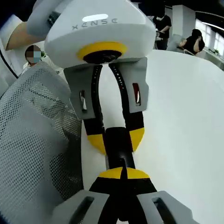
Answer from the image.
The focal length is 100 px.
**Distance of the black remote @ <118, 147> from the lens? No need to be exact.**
157mm.

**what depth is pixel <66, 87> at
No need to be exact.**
235mm.

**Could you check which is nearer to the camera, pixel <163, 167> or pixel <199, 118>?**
Pixel <163, 167>.

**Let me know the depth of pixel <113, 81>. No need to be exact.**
304mm.

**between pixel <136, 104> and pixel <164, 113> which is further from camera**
Pixel <164, 113>.

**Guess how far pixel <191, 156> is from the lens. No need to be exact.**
122mm.

